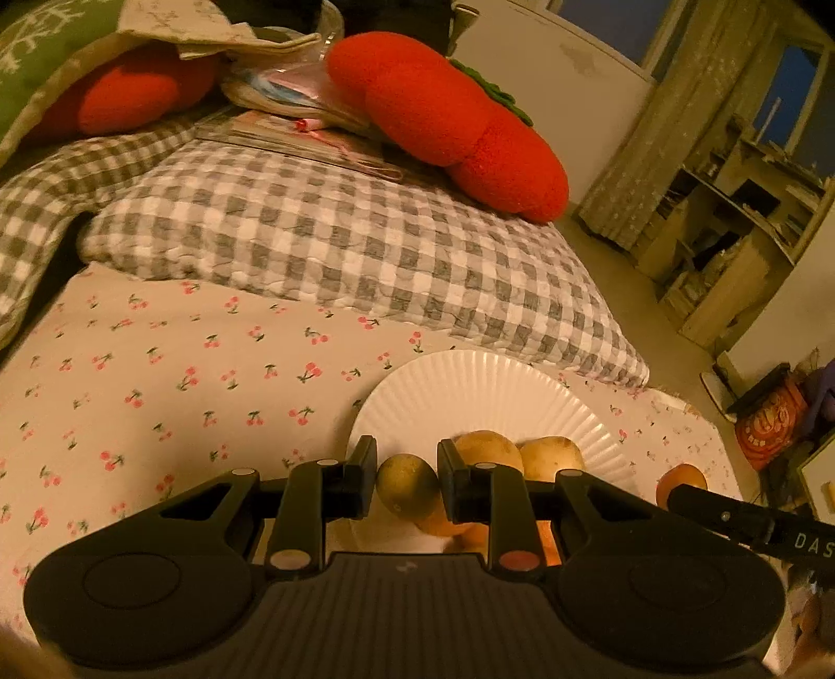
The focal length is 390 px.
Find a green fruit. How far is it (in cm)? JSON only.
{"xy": [407, 482], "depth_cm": 13.6}
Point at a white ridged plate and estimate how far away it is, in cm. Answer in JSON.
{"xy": [448, 395], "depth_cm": 25.9}
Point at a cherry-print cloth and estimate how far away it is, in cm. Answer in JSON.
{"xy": [140, 390], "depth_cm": 21.4}
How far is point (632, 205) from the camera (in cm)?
183.8
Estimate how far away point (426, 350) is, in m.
0.322
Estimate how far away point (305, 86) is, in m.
0.413
